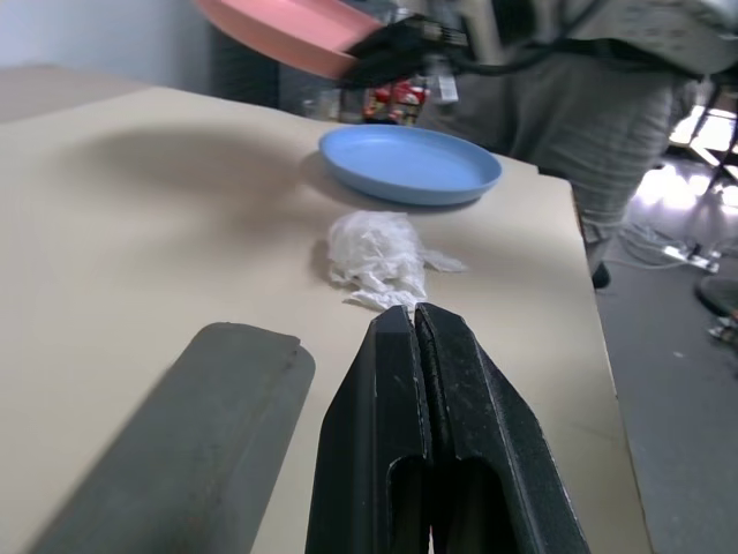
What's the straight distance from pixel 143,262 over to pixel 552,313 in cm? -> 27.4 cm
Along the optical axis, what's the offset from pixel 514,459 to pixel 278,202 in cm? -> 33.3 cm
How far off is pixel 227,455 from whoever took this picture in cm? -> 16.6 cm
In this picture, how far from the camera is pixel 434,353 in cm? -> 7.3 cm
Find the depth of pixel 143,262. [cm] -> 29.5 cm
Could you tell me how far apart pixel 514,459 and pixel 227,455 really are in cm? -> 13.5 cm
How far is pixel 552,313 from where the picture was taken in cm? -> 31.2 cm
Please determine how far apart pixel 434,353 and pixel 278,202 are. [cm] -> 34.0 cm
